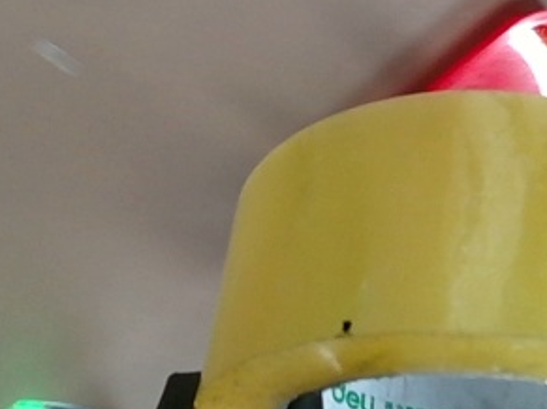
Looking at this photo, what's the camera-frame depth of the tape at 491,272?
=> 10.9 cm.
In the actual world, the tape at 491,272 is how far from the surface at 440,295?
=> 0.8 cm.
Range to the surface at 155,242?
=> 70.8 cm.
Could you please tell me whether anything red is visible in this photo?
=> Yes, there is a shiny red object in the upper right corner.
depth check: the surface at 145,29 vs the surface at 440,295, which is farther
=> The surface at 145,29.
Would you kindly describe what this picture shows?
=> A close-up of a yellowish roll of tape on a plain greyish-brown surface, with part of a shiny red object behind it and a green glow in the lower left corner.
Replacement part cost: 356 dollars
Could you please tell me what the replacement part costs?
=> The replacement part costs 356 dollars.
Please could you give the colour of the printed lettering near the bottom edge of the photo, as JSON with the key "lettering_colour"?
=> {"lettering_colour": "green"}
